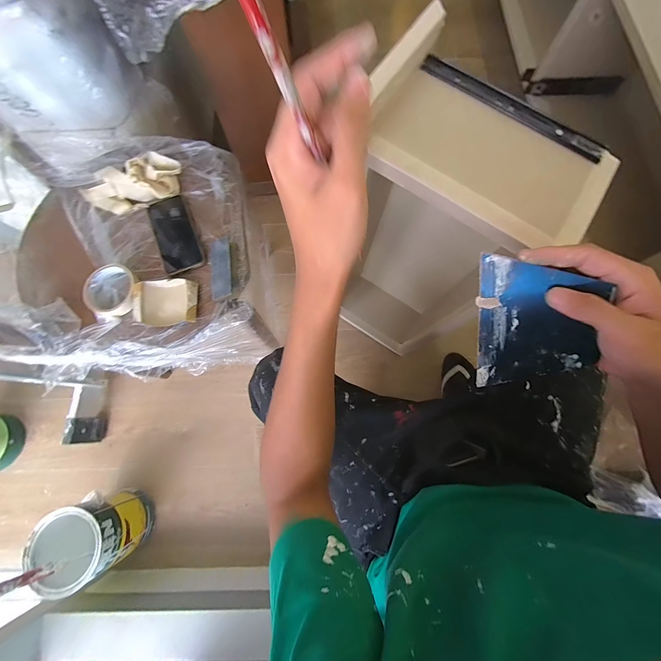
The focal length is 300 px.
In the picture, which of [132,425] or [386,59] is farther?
[132,425]

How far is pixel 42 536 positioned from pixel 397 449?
778 mm

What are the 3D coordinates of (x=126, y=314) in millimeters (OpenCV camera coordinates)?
(-371, -29, 540)

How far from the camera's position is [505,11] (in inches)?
42.19

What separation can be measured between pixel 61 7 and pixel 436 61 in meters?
0.668

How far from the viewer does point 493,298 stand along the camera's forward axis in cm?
27.9

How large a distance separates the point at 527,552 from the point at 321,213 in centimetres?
35.9

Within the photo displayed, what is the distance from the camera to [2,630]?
64.5cm

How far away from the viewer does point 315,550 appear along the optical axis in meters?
0.253

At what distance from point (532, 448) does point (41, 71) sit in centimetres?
113.3

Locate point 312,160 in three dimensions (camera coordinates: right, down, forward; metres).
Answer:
(-0.011, -0.108, 0.189)

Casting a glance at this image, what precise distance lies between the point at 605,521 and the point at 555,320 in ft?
0.681

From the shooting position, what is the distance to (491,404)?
1.708ft

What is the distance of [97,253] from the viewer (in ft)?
1.864

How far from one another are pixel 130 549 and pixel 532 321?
979 millimetres

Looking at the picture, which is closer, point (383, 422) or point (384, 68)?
point (384, 68)

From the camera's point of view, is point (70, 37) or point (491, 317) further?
point (70, 37)

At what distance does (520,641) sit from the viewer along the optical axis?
207 millimetres

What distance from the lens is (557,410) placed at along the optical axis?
1.603 feet

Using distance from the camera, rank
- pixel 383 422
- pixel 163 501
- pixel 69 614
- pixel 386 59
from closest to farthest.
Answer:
pixel 386 59 → pixel 383 422 → pixel 69 614 → pixel 163 501

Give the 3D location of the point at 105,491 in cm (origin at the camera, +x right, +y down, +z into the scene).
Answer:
(-63.4, 45.3, 83.5)

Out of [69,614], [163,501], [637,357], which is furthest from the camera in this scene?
[163,501]

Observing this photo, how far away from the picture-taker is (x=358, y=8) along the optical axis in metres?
1.447
